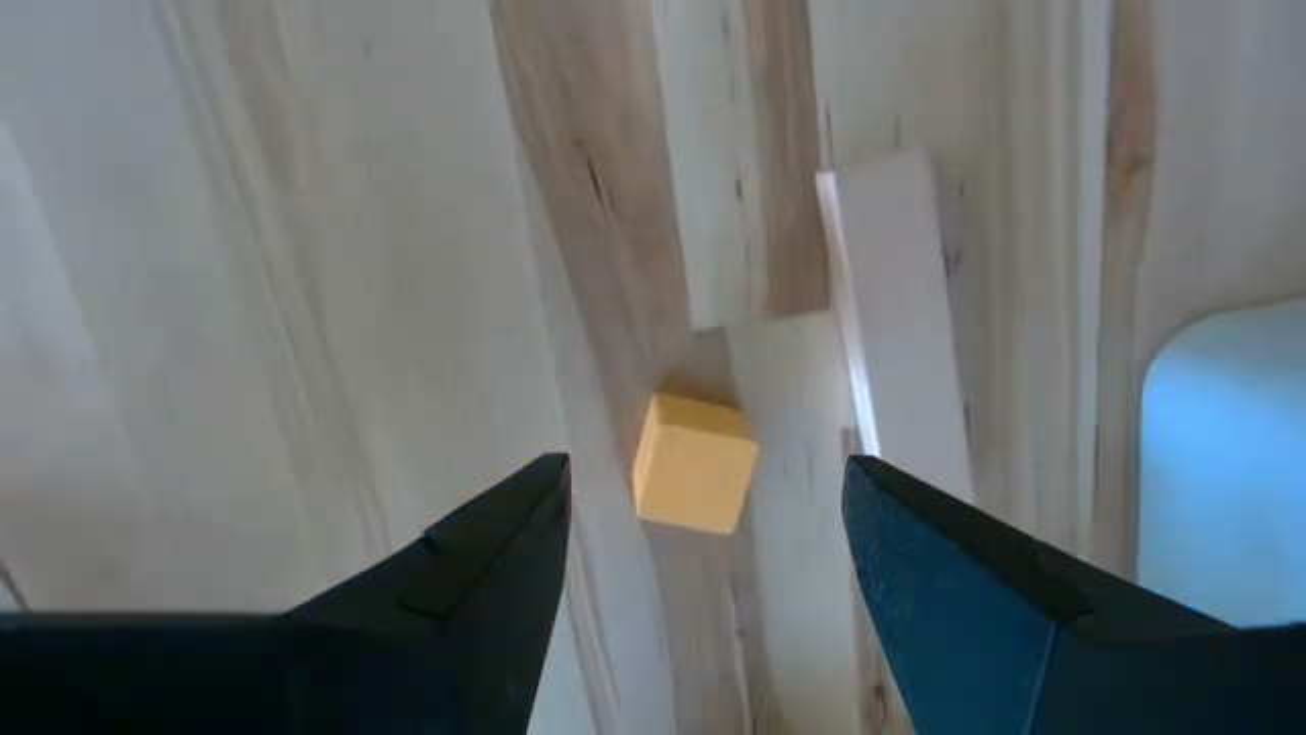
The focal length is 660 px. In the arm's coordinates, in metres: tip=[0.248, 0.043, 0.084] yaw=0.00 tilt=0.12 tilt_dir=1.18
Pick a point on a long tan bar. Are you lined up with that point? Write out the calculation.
Long tan bar: pixel (900, 307)
Spot straight below the gripper: (676, 355)
Error right in the image ≈ 0.069 m
Error up in the image ≈ 0.016 m
Image right, in the arm's axes = (cos(yaw), sin(yaw)) = (cos(0.00), sin(0.00)) = (1.000, 0.000)
Image up, in the arm's axes = (-sin(yaw), cos(yaw)) = (0.000, 1.000)
Move = error right * image right + error up * image up = 0.069 * (1.000, 0.000) + 0.016 * (0.000, 1.000) = (0.069, 0.016) m
Goal = tip + move = (0.248, 0.043) + (0.069, 0.016) = (0.317, 0.059) m
Length of the move = sqrt(0.069^2 + 0.016^2) = 0.071 m
Lined up (within 0.02 m)? 0.071 >= 0.02, so no
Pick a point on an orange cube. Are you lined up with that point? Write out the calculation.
Orange cube: pixel (692, 462)
Spot straight below the gripper: (676, 355)
Error right in the image ≈ 0.004 m
Error up in the image ≈ -0.026 m
Image right, in the arm's axes = (cos(yaw), sin(yaw)) = (cos(0.00), sin(0.00)) = (1.000, 0.000)
Image up, in the arm's axes = (-sin(yaw), cos(yaw)) = (0.000, 1.000)
Move = error right * image right + error up * image up = 0.004 * (1.000, 0.000) + (-0.026) * (0.000, 1.000) = (0.004, -0.026) m
Goal = tip + move = (0.248, 0.043) + (0.004, -0.026) = (0.252, 0.017) m
Length of the move = sqrt(0.004^2 + (-0.026)^2) = 0.026 m
Lined up (within 0.02 m)? 0.026 >= 0.02, so no
